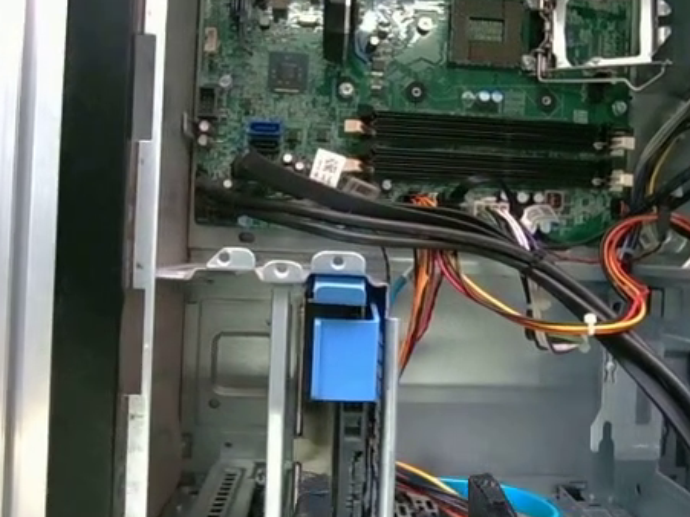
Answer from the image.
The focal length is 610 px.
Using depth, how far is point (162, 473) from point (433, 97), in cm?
approximately 24.3 cm

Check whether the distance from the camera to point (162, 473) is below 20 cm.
nope

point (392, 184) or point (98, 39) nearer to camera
point (98, 39)

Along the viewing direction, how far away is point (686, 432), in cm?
approximately 24.1 cm

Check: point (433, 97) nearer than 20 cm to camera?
nope

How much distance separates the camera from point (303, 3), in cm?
approximately 33.6 cm

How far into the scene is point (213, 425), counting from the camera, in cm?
approximately 35.3 cm

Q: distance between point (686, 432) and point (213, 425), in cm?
approximately 24.5 cm

